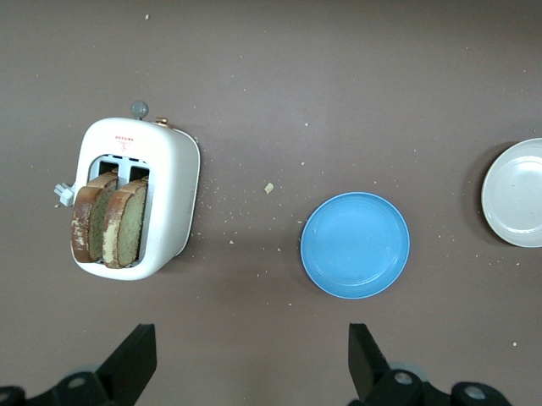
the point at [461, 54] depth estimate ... 0.575 m
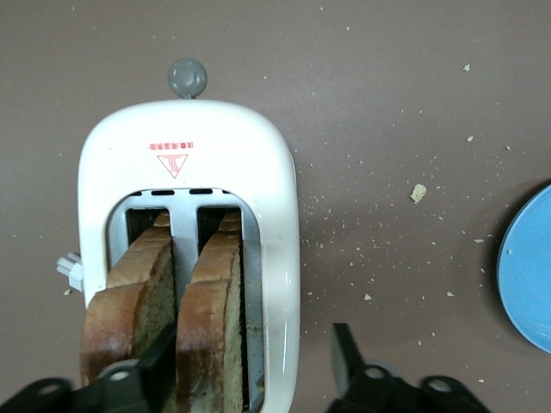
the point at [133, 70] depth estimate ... 0.333 m
